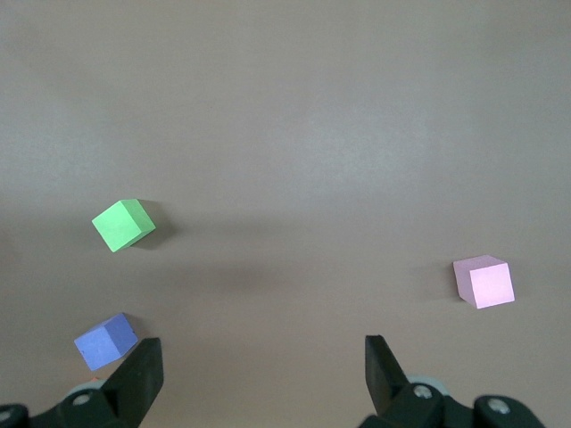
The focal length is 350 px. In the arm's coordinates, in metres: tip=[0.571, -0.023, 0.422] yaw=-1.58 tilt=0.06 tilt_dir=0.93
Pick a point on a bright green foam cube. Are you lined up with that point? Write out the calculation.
Bright green foam cube: pixel (123, 223)
Where the gripper would land: (290, 230)
Error right in the image ~ -0.254 m
Error up in the image ~ 0.020 m
Image right, in the arm's axes = (cos(yaw), sin(yaw)) = (cos(-1.58), sin(-1.58)) = (-0.009, -1.000)
Image up, in the arm's axes = (-sin(yaw), cos(yaw)) = (1.000, -0.009)
Move = error right * image right + error up * image up = -0.254 * (-0.009, -1.000) + 0.020 * (1.000, -0.009) = (0.022, 0.254) m
New position = tip + move = (0.571, -0.023) + (0.022, 0.254) = (0.593, 0.231) m
Distance to move = sqrt(0.022**2 + 0.254**2) = 0.255 m
Lined up (within 0.02 m)? 0.255 >= 0.02, so no
